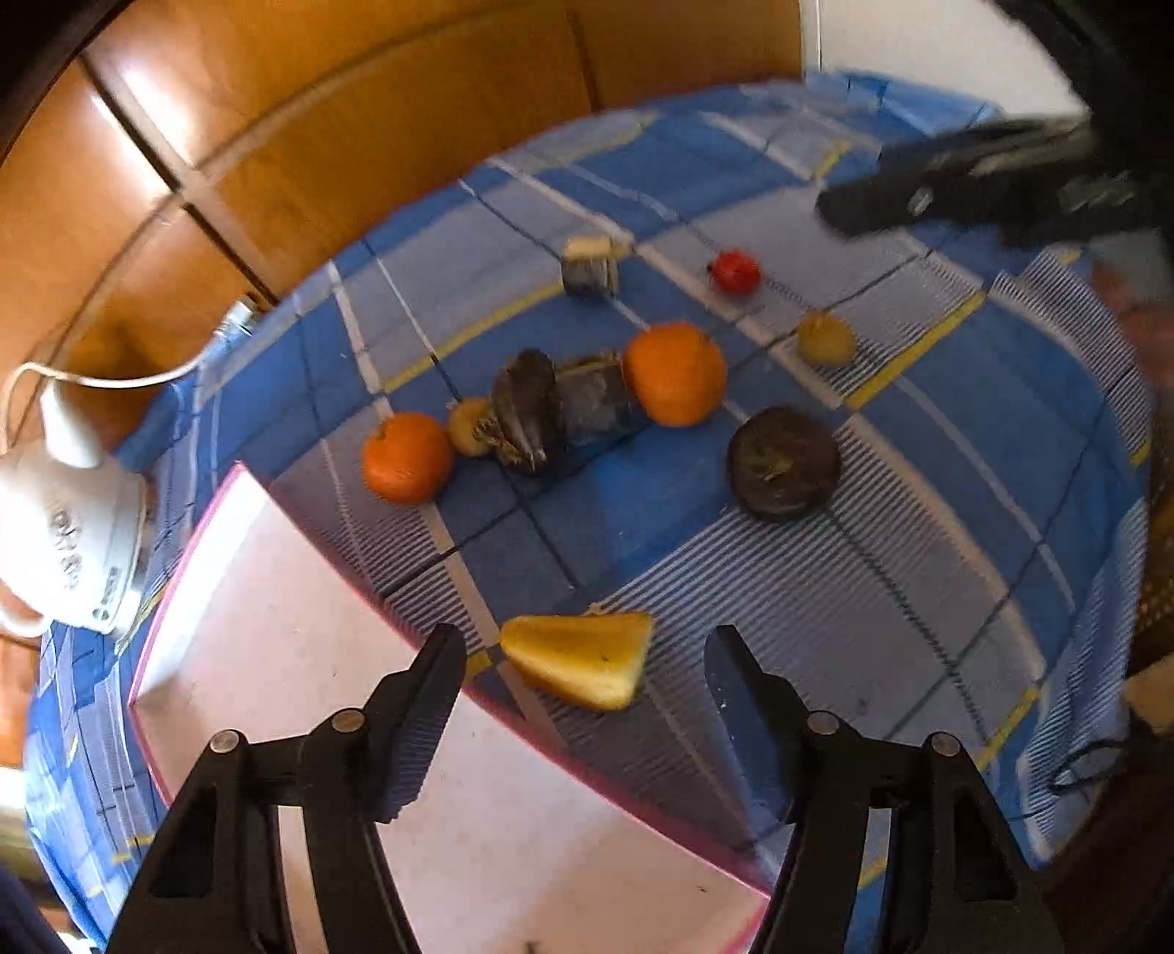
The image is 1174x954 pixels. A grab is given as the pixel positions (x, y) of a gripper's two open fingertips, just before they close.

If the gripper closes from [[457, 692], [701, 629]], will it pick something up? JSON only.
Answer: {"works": false, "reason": "blocked"}

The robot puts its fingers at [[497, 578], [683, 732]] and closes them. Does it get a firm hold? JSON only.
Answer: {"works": true}

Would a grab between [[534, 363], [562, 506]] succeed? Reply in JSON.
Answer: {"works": true}

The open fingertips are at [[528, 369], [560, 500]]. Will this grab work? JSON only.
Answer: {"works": true}

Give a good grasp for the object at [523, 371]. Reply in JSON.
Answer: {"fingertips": [[492, 375], [581, 495]]}

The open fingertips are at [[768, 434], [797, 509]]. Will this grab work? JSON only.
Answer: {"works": false, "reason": "too_narrow"}

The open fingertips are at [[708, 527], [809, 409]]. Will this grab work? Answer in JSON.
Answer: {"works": true}

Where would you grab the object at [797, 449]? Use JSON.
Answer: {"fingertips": [[750, 382], [814, 580]]}

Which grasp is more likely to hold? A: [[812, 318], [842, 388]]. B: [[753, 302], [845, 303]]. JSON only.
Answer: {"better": "A", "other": "misses"}

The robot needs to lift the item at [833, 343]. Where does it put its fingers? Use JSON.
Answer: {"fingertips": [[802, 302], [858, 408]]}

